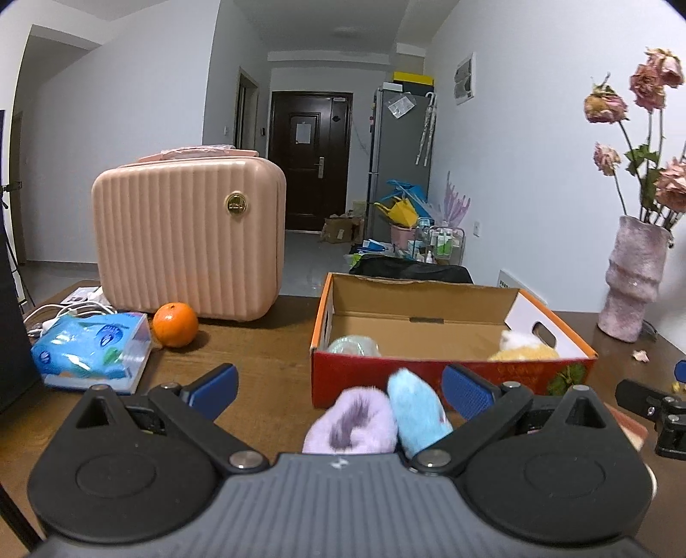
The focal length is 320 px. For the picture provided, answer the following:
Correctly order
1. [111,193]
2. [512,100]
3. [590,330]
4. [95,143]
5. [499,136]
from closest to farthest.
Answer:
1. [111,193]
2. [590,330]
3. [512,100]
4. [499,136]
5. [95,143]

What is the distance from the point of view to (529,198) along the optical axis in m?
1.19

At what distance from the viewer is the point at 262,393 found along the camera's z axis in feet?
1.04

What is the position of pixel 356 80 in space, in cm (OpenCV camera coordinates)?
(20.8, -295.1, 389.8)

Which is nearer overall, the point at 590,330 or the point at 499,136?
the point at 590,330

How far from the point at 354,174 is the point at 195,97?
9.034 feet

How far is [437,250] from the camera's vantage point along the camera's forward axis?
1.88 metres

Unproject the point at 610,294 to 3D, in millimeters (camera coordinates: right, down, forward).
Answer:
(546, 15, 481)

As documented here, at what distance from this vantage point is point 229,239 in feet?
1.30

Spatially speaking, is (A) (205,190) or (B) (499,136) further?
(B) (499,136)

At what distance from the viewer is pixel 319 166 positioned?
4.42 m

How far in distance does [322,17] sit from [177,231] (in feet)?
11.62

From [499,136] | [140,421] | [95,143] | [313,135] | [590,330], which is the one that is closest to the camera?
[140,421]

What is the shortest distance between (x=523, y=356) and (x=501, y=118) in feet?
5.12

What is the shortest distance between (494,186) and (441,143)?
110.3 cm

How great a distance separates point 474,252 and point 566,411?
186.1cm

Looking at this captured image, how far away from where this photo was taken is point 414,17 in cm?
215.6

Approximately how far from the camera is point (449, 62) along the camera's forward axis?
6.757 ft

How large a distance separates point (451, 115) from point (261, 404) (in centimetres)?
250.5

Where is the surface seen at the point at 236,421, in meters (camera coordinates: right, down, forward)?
(-0.099, 0.127, 0.275)

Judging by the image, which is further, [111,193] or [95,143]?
[95,143]

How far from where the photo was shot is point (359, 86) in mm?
3936

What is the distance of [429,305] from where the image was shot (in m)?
0.50
